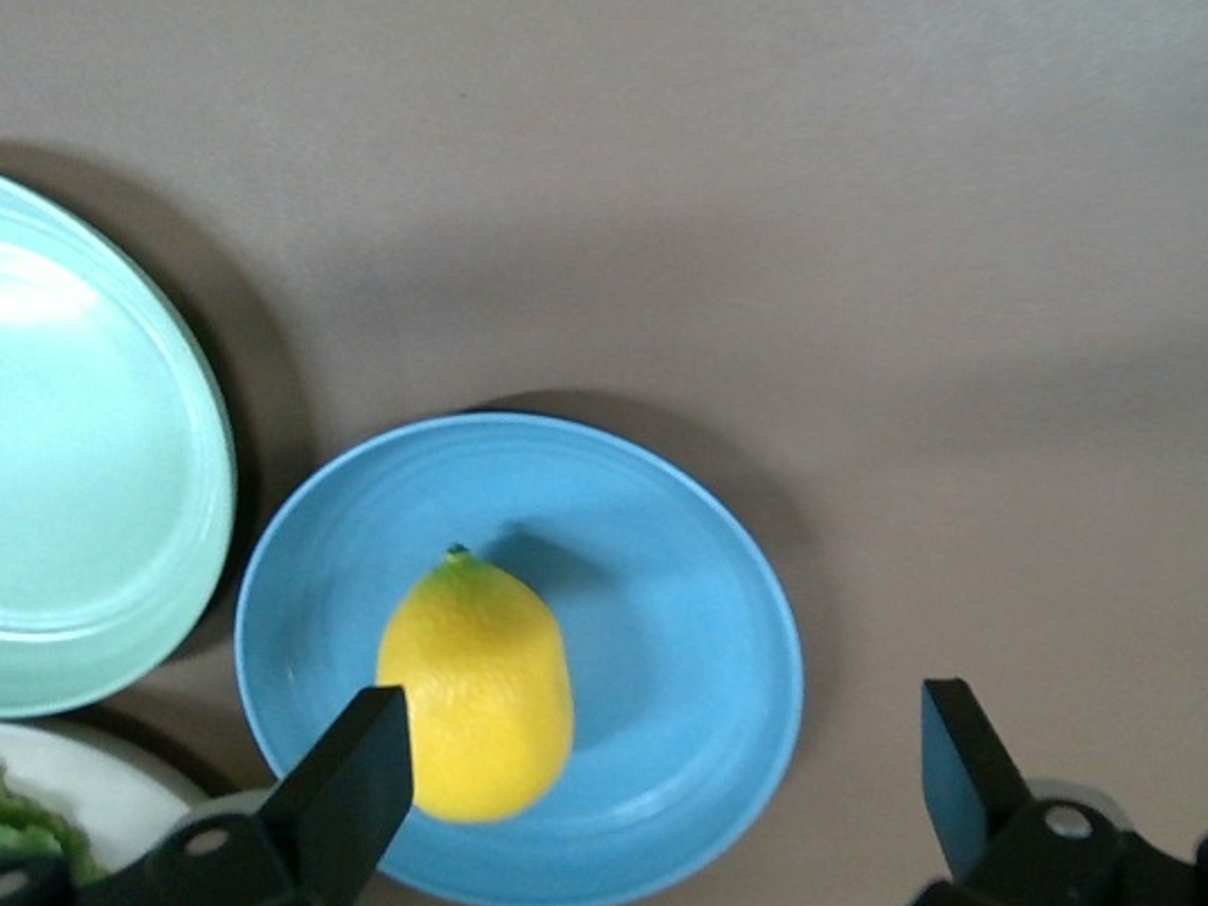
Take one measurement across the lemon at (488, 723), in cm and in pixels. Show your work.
Physical size ≈ 8.2 cm
Opposite edges: (440, 565), (516, 812)
Size in the image = √((516 - 440)² + (812 - 565)²) = 258 px
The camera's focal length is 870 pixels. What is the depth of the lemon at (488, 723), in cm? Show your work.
Distance from the camera = focal length · physical size / size in the image = 870 · 8.2 / 258 = 27.7 cm
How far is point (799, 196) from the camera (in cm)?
28.1
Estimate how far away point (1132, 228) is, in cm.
28.0
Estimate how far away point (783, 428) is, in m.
0.302
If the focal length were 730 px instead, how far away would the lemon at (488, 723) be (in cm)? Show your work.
Distance from the camera = focal length · physical size / size in the image = 730 · 8.2 / 258 = 23.2 cm
